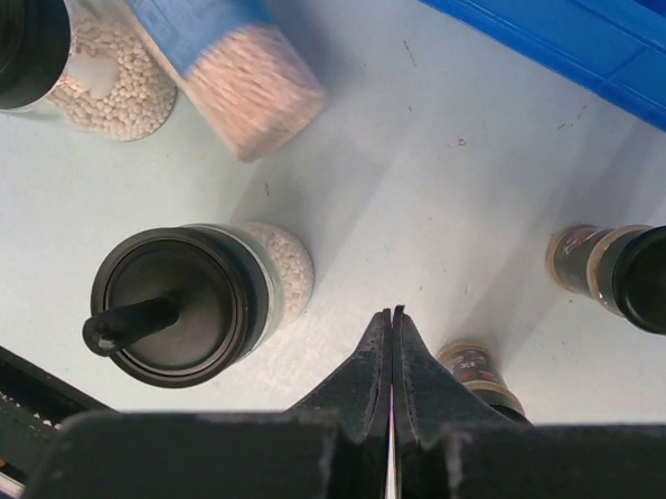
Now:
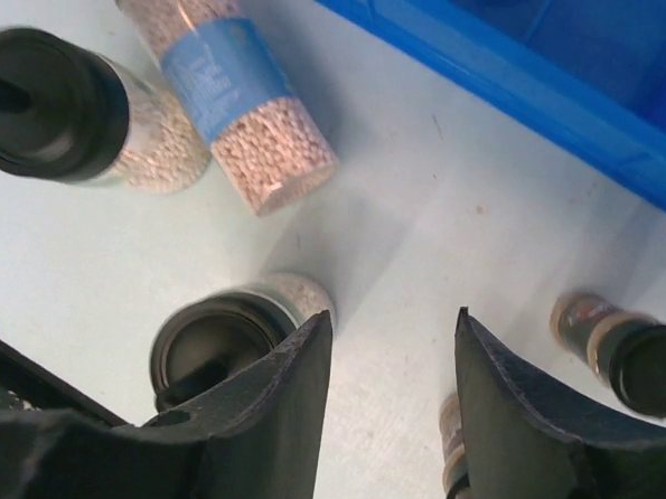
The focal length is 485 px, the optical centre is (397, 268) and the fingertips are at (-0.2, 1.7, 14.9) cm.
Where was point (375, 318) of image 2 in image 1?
[355, 267]
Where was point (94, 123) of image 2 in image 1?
[21, 32]
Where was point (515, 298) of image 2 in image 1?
[505, 237]
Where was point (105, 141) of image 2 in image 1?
[36, 55]
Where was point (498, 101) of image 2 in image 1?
[480, 23]
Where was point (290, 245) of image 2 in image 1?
[259, 194]
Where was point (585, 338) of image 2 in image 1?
[583, 264]
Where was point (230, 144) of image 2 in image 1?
[204, 74]
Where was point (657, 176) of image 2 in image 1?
[652, 79]
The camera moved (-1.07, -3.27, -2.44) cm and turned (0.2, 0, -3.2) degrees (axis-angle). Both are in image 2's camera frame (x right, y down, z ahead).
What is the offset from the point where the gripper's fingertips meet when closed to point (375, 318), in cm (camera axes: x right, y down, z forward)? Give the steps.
In image 1: (355, 267)
Lens distortion: small
Without the rotation = (355, 267) rotated by (-0.2, 0, 3.2) degrees = (355, 266)
Shift in y = 266 - 318 = -52 px
Pixels from centre = 266 - 268 = -2 px
Depth = (focal length * move down - pixels from centre * move ahead) / shift = (485 * (-3.27) - (-2) * (-2.44)) / (-52) = (-1585.95 - 4.88) / (-52) = -1590.83 / (-52) = 30.6 cm
Right of the camera = (x - centre x) * depth / focal length = (375 - 397) * 30.6 / 485 = -1.4 cm
Down from the camera = (y - centre y) * depth / focal length = (318 - 268) * 30.6 / 485 = 3.2 cm
From the fingertips = (right, down, depth) - fingertips = (-1.4, 3.2, 30.6) - (-0.2, 1.7, 14.9) = (-1.2, 1.5, 15.7) cm
Between the fingers? no
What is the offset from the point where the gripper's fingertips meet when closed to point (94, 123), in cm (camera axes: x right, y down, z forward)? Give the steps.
In image 1: (21, 32)
Lens distortion: small
Without the rotation = (21, 32) rotated by (-0.2, 0, 3.2) degrees = (35, 14)
Shift in y = 14 - 123 = -109 px
Pixels from centre = 14 - 268 = -254 px
Depth = (focal length * move down - pixels from centre * move ahead) / shift = (485 * (-3.27) - (-254) * (-2.44)) / (-109) = (-1585.95 - 619.76) / (-109) = -2205.71 / (-109) = 20.2 cm
Right of the camera ≈ -12.7 cm
Down from the camera ≈ -6.2 cm
From the fingertips = (right, down, depth) - fingertips = (-12.7, -6.2, 20.2) - (-0.2, 1.7, 14.9) = (-12.5, -7.9, 5.3) cm
Between the fingers? no
